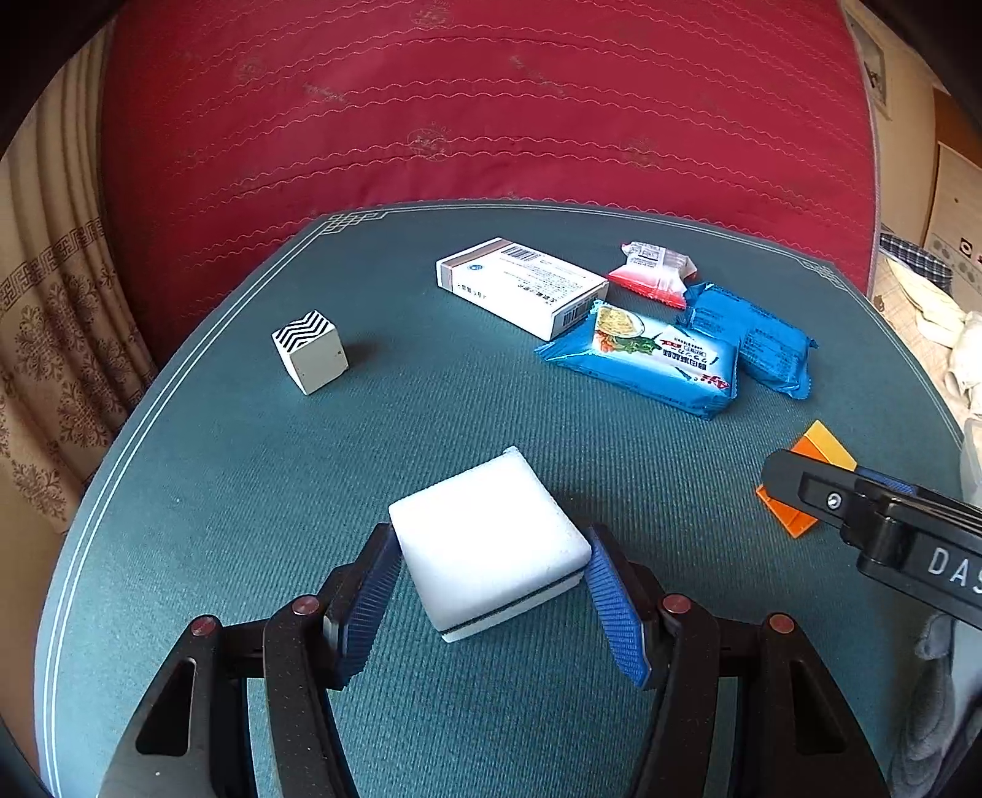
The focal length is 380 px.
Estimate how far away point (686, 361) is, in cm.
17.3
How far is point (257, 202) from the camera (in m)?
0.45
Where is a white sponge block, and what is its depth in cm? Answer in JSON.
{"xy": [485, 541], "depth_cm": 10.7}
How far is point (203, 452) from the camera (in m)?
0.17
